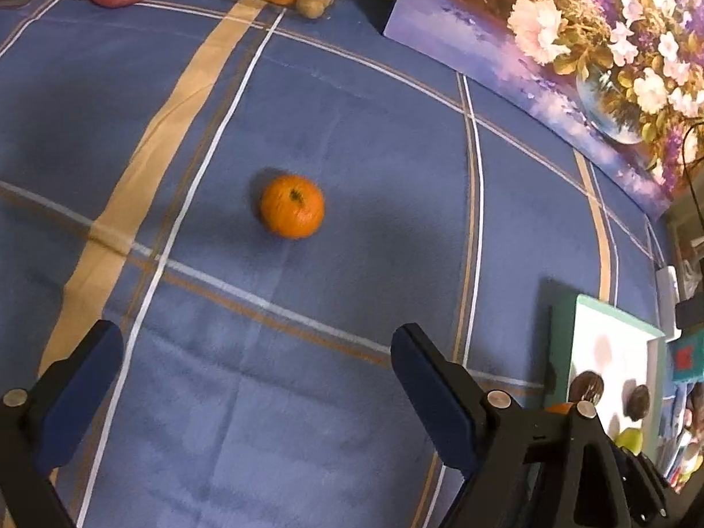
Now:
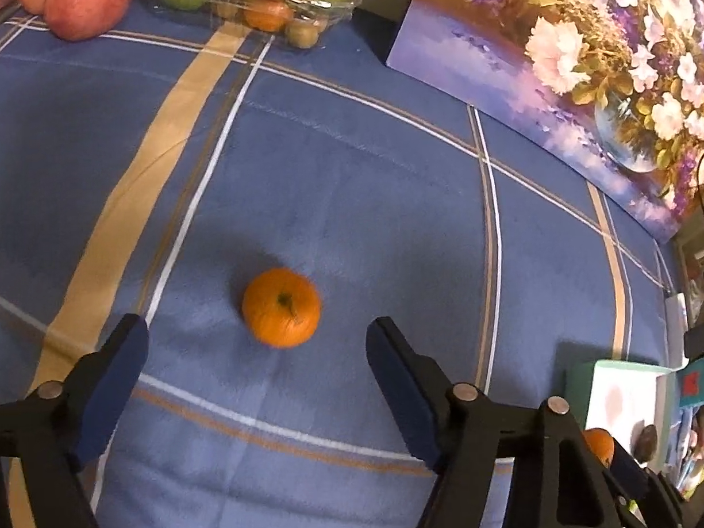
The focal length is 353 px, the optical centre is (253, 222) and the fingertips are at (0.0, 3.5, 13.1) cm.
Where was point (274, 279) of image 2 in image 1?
[287, 180]
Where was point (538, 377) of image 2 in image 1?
[523, 305]
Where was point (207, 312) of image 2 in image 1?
[230, 211]
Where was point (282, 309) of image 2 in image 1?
[293, 202]
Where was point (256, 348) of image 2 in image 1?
[271, 241]
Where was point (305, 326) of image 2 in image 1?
[312, 215]
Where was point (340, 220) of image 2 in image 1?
[340, 148]
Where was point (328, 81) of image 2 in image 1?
[332, 45]
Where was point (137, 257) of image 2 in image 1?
[173, 167]
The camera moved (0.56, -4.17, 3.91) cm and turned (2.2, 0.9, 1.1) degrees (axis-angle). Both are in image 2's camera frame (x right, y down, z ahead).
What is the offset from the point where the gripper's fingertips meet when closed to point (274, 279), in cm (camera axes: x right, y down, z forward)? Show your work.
Same point in image 1: (287, 180)
Lens distortion: small
Without the rotation = (287, 180) rotated by (-2.2, -0.9, -1.1) degrees = (281, 193)
Disparity in y = 193 - 279 = -86 px
Pixels from centre = 193 - 222 = -29 px
Depth = (focal length · move down - pixels from centre · move ahead) / disparity = (353 · (-4.17) - (-29) · 3.91) / (-86) = (-1472.01 - (-113.39)) / (-86) = -1358.62 / (-86) = 15.8 cm
Right of the camera = (x - centre x) · depth / focal length = (274 - 253) · 15.8 / 353 = 0.9 cm
Down from the camera = (y - centre y) · depth / focal length = (279 - 222) · 15.8 / 353 = 2.6 cm
From the fingertips = (right, down, depth) - fingertips = (0.9, 2.6, 15.8) - (0.0, 3.5, 13.1) = (0.9, -0.9, 2.7) cm
Would the fingertips close on that exact spot? no
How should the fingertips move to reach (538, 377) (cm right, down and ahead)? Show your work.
Same point in image 1: (523, 305)
Lens distortion: too large to triangulate
Estimated depth ≈ 16.9 cm
Right of the camera ≈ 20.0 cm
Down from the camera ≈ 10.8 cm
From the fingertips = (right, down, depth) - fingertips = (20.0, 10.8, 16.9) - (0.0, 3.5, 13.1) = (20.0, 7.3, 3.8) cm
Would the fingertips close on that exact spot? no
